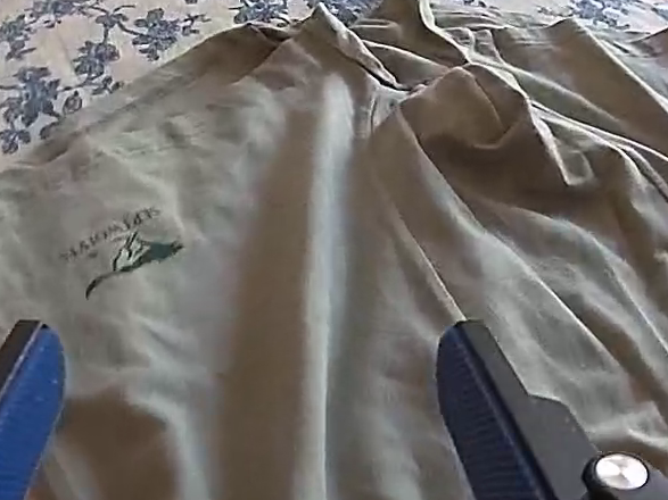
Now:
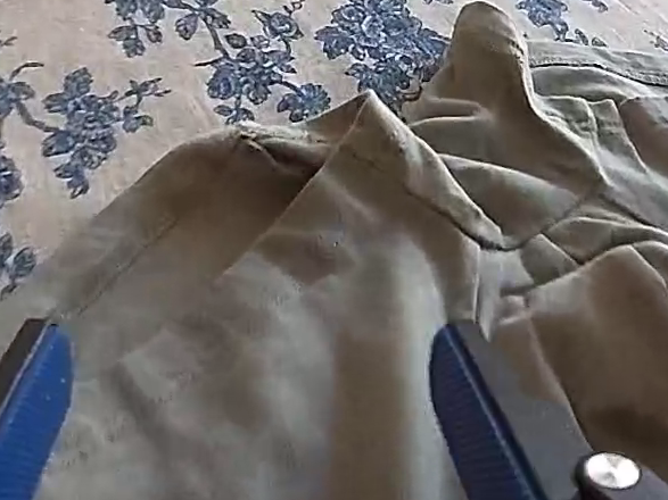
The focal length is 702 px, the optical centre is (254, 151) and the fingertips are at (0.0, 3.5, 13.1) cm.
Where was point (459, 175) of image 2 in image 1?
[371, 47]
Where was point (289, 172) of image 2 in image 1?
[273, 43]
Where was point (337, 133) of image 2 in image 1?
[302, 26]
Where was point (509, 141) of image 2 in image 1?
[407, 40]
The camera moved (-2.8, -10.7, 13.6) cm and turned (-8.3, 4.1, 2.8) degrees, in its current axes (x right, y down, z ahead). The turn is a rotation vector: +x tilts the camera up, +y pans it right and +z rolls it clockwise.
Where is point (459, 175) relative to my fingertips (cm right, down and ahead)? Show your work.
Match in image 1: (371, 47)
Lens distortion: small
Without the rotation = (371, 47) rotated by (8.3, -4.1, -2.8) degrees = (315, -63)
Shift in y = -63 - 175 = -238 px
Pixels from centre = -63 - 151 = -214 px
Depth = (focal length * move down - pixels from centre * move ahead) / shift = (702 * (-10.7) - (-214) * 13.6) / (-238) = (-7511.4 - (-2910.4)) / (-238) = -4601 / (-238) = 19.3 cm
Right of the camera: about 5.8 cm
Down from the camera: about 0.7 cm
Offset = (right, down, depth) - fingertips = (5.8, 0.7, 19.3) - (0.0, 3.5, 13.1) = (5.8, -2.8, 6.2) cm
Would the fingertips close on that exact spot? no
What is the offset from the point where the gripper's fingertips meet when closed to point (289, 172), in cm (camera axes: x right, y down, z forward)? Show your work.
Match in image 1: (273, 43)
Lens distortion: small
Without the rotation = (273, 43) rotated by (8.3, -4.1, -2.8) degrees = (214, -64)
Shift in y = -64 - 172 = -236 px
Pixels from centre = -64 - 151 = -215 px
Depth = (focal length * move down - pixels from centre * move ahead) / shift = (702 * (-10.7) - (-215) * 13.6) / (-236) = (-7511.4 - (-2924)) / (-236) = -4587.4 / (-236) = 19.4 cm
Right of the camera = (x - centre x) * depth / focal length = (289 - 254) * 19.4 / 702 = 1.0 cm
Down from the camera = (y - centre y) * depth / focal length = (172 - 151) * 19.4 / 702 = 0.6 cm
Offset = (right, down, depth) - fingertips = (1.0, 0.6, 19.4) - (0.0, 3.5, 13.1) = (1.0, -2.9, 6.3) cm
Would the fingertips close on that exact spot? no
